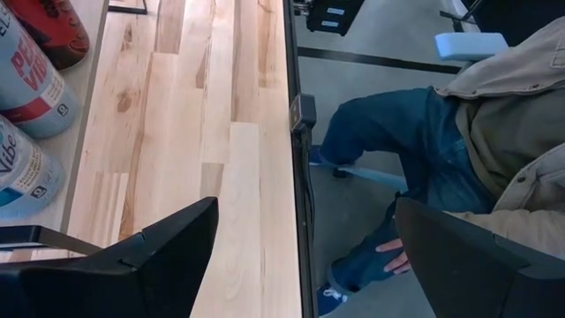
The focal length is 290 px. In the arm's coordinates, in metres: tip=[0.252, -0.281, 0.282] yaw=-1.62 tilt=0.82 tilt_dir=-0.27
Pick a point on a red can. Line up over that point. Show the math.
Red can: pixel (48, 18)
Where the gripper would land: (242, 273)
Gap right in the image ≈ -0.178 m
Gap up in the image ≈ 0.165 m
Image right, in the arm's axes = (cos(yaw), sin(yaw)) = (cos(-1.62), sin(-1.62)) = (-0.049, -0.999)
Image up, in the arm's axes = (-sin(yaw), cos(yaw)) = (0.999, -0.049)
Move = gap right * image right + gap up * image up = -0.178 * (-0.049, -0.999) + 0.165 * (0.999, -0.049) = (0.174, 0.170) m
Target = tip + move = (0.252, -0.281) + (0.174, 0.170) = (0.426, -0.111) m
Distance to move = sqrt(0.174^2 + 0.170^2) = 0.243 m
Lined up before the move (within 0.02 m)? 0.243 >= 0.02, so no
